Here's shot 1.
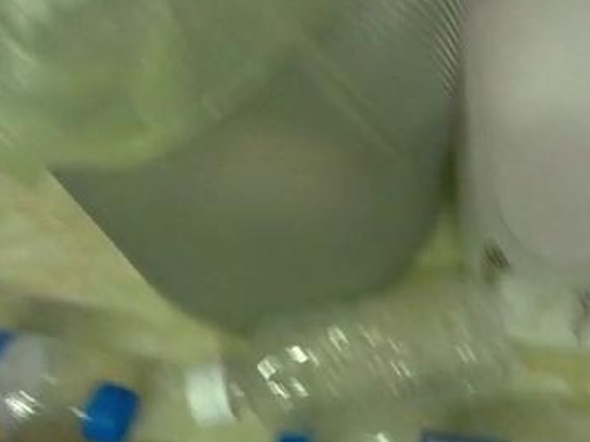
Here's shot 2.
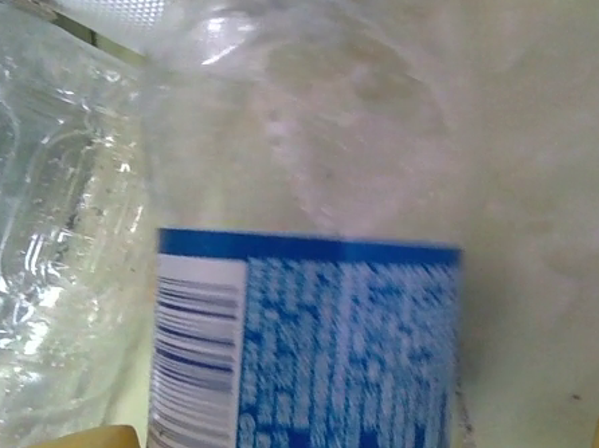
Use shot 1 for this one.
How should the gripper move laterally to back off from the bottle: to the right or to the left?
Left
